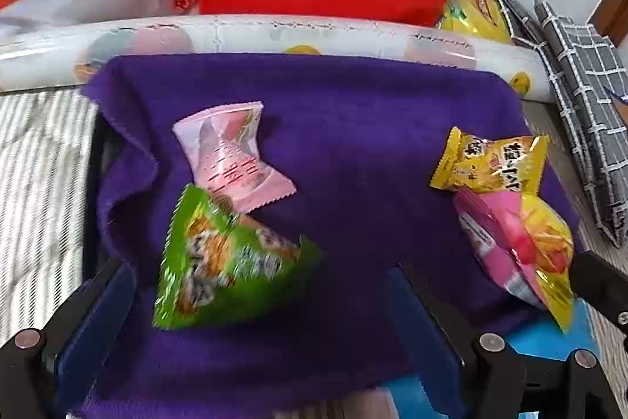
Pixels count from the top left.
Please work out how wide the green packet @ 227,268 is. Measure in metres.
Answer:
0.060 metres or so.
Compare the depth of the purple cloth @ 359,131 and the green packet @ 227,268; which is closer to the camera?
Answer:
The green packet is in front.
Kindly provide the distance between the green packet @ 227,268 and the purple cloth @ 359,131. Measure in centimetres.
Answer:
Somewhere around 15.3 centimetres.
